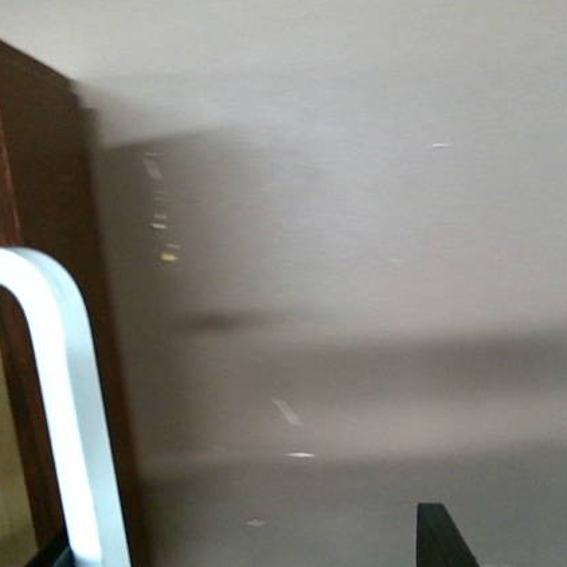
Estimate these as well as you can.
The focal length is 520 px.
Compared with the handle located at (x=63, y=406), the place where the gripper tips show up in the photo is lower.
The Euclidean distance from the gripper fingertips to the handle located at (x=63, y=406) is 0.076 m.
